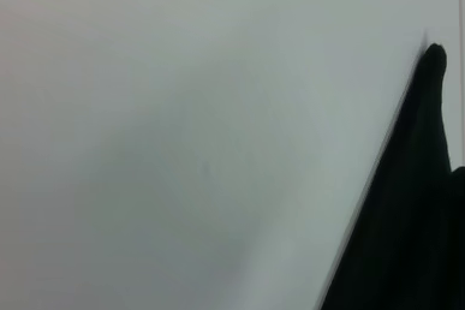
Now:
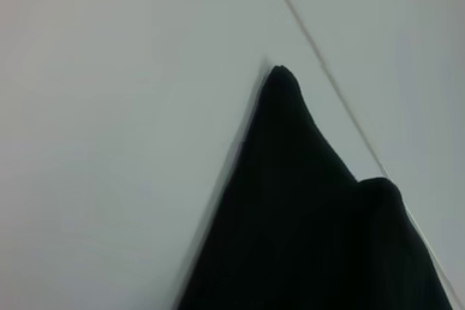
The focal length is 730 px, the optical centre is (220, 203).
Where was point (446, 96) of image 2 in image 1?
out of view
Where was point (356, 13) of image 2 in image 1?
out of view
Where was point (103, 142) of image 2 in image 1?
out of view
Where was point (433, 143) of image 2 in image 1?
out of view
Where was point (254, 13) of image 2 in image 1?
out of view
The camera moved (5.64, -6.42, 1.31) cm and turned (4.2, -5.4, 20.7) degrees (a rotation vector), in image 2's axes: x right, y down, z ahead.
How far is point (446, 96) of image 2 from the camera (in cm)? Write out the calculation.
Match in image 1: out of view, so can't triangulate
Estimated depth ≈ 49.7 cm
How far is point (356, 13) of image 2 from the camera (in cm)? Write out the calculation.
Match in image 1: out of view, so can't triangulate
Estimated depth ≈ 39.2 cm
